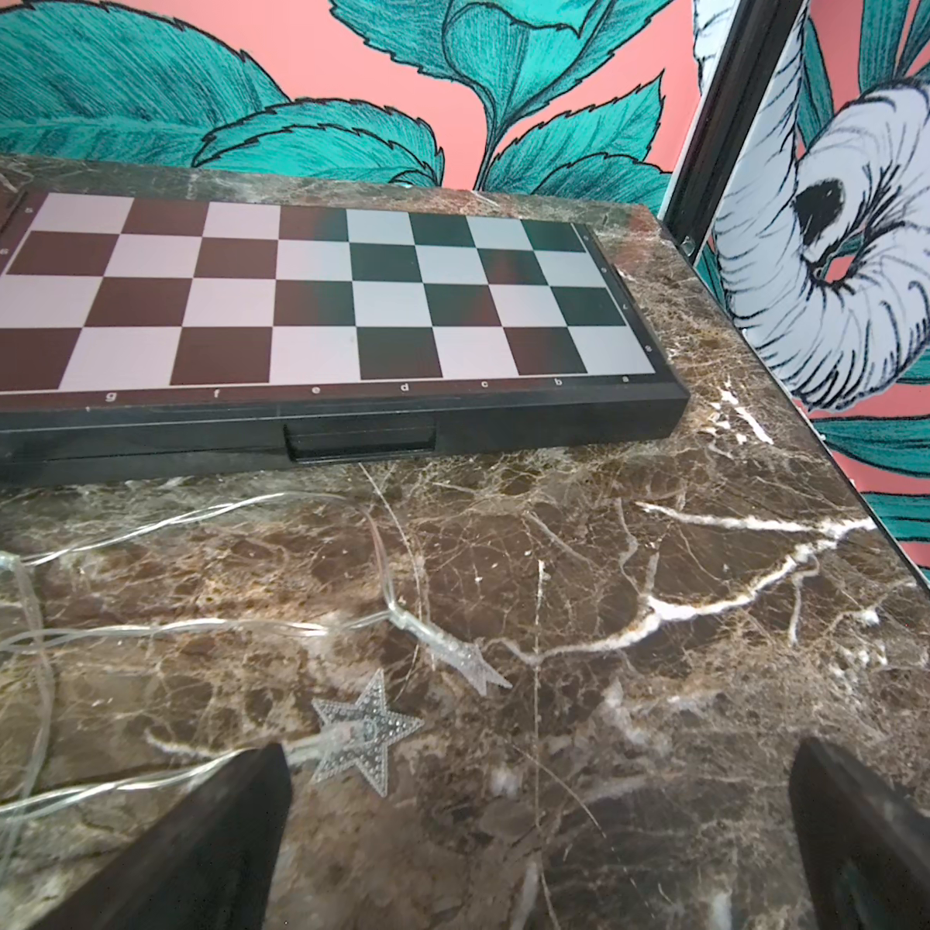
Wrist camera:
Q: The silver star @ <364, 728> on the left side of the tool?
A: yep
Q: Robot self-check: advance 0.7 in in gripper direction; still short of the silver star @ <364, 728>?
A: yep
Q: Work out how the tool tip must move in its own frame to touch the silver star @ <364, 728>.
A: left by 2.0 in, down by 1.7 in and forward by 1.7 in
